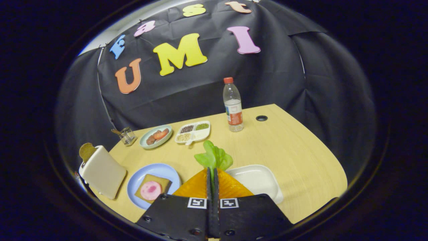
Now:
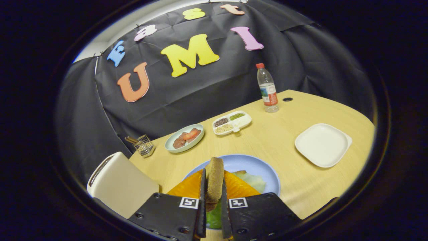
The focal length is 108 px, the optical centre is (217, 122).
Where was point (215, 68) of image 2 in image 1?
[201, 71]
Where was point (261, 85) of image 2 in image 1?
[226, 102]
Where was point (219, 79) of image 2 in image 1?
[203, 82]
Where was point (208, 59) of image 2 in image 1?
[195, 60]
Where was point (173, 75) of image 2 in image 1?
[161, 73]
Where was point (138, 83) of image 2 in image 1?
[132, 77]
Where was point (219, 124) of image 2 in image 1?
[185, 130]
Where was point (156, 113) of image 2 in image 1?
[144, 107]
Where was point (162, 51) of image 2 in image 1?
[154, 49]
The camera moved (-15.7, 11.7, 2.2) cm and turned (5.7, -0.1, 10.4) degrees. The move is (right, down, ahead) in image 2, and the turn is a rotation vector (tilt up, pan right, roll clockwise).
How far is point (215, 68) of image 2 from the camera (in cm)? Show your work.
Match in image 1: (201, 71)
Lens distortion: too large to triangulate
Estimated depth: about 64.6 cm
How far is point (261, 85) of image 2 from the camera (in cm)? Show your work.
Match in image 1: (226, 102)
Lens distortion: too large to triangulate
Estimated depth: about 37.6 cm
